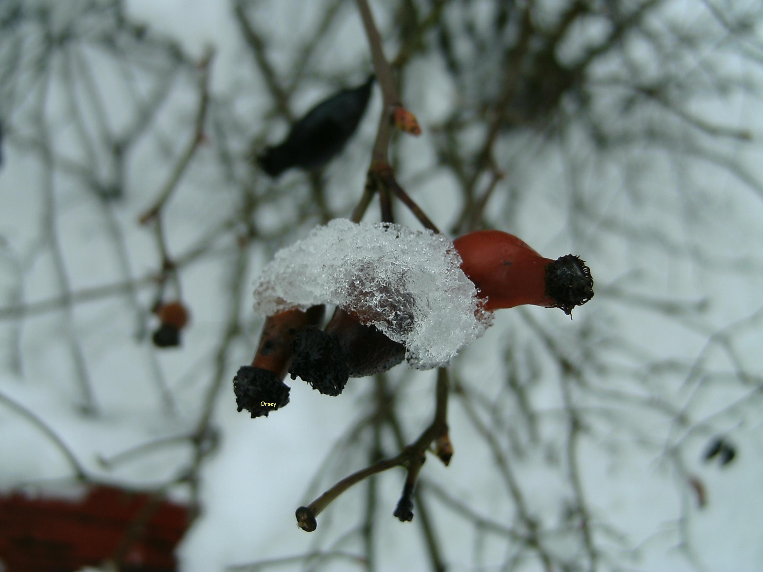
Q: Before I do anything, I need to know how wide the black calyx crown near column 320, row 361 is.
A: 0.8 centimeters
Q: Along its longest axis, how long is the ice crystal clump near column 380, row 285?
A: 3.3 centimeters
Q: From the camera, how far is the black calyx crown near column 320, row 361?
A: 8.5 centimeters
